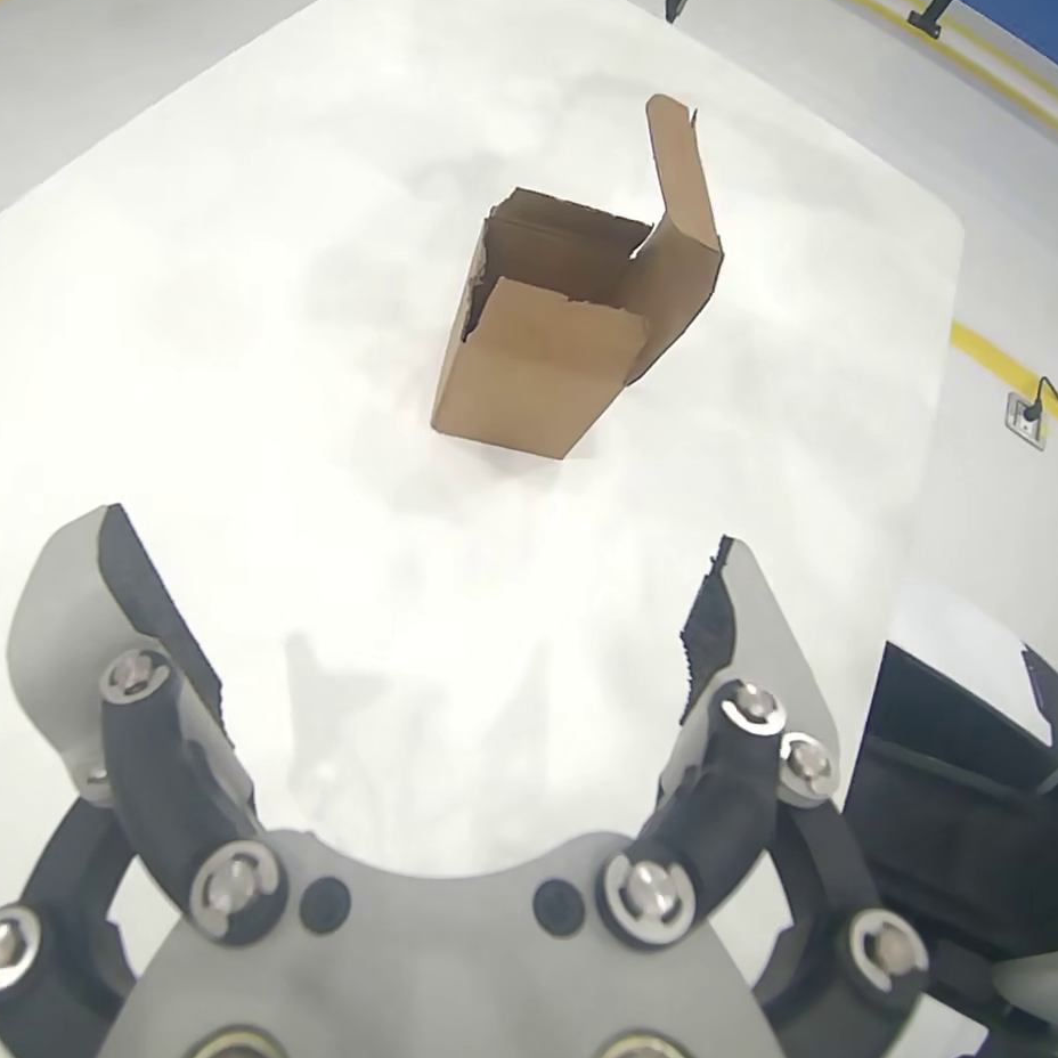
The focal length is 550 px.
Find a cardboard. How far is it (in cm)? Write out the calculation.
Location: (509, 380)
Edges: (436, 427), (698, 157)
Size in the image = √((698 - 436)² + (427 - 157)²) = 376 px
Actual size ≈ 17.0 cm
Depth = focal length · actual size / size in the image = 550 · 17.0 / 376 = 24.9 cm
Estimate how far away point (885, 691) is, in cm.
59.9
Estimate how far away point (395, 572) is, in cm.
28.3
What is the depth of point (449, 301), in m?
0.347
